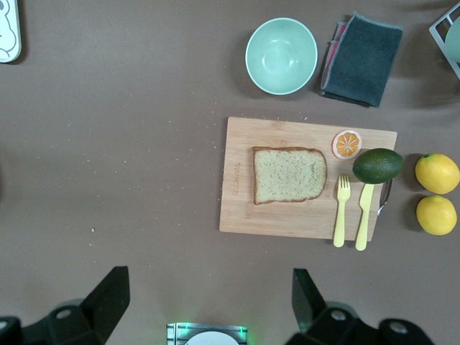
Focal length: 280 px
(1) Tell me the width of the orange slice in the real world.
1) 5.6 centimetres
2) 8.4 centimetres
Solution: 1
